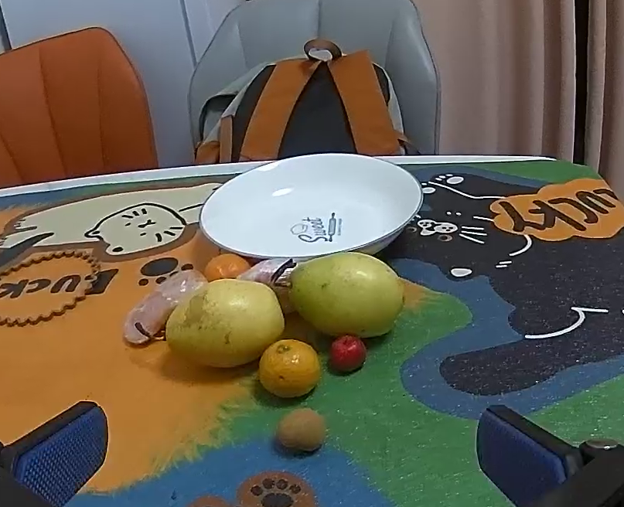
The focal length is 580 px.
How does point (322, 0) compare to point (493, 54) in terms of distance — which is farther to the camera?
point (493, 54)

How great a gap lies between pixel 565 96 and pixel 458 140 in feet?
1.202

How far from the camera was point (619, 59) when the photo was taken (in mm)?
1484

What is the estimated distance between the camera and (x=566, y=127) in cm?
162.7

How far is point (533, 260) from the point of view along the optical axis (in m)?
0.475

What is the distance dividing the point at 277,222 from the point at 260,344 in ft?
0.663

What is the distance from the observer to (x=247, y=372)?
0.402 metres

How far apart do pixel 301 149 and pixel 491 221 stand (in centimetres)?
43.1

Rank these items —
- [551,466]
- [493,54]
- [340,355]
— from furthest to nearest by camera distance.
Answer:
[493,54] > [340,355] > [551,466]

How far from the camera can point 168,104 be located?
1.299 m

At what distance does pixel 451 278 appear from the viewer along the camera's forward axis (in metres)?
0.467

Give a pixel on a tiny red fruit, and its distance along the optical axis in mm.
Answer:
[349, 352], 382 mm

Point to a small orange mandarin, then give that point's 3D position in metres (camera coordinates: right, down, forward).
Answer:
(289, 368), at (-0.014, 0.072, 0.360)

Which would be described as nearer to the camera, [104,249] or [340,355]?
[340,355]

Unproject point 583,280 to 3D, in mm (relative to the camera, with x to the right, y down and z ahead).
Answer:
(225, 21, 442)

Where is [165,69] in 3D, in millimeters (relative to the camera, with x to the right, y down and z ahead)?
(-334, -426, 1260)

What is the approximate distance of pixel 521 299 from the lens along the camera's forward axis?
0.433 meters

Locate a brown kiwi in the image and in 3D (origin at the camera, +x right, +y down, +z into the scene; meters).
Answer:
(301, 430), at (-0.006, 0.103, 0.328)

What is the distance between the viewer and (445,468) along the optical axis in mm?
311

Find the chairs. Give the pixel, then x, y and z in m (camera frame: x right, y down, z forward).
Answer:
(49,115), at (-0.597, -0.320, 1.201)

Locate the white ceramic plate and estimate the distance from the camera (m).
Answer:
[312, 217], 0.567 m

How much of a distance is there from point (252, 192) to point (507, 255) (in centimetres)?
26.1

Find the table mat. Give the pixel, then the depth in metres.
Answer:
(544, 401), 0.342 metres
